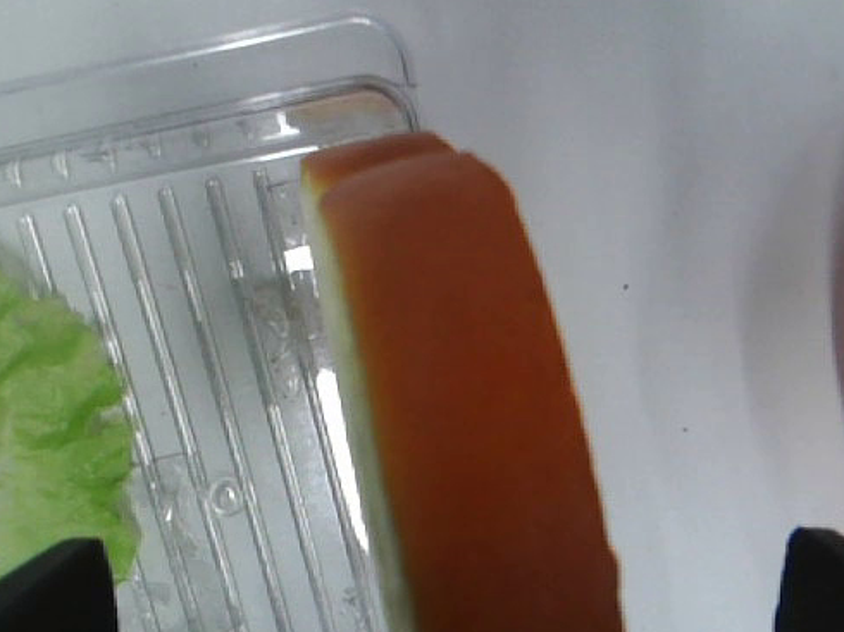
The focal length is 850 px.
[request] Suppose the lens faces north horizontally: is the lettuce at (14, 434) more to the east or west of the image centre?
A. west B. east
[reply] A.
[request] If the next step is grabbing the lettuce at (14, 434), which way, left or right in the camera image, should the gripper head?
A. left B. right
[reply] A.
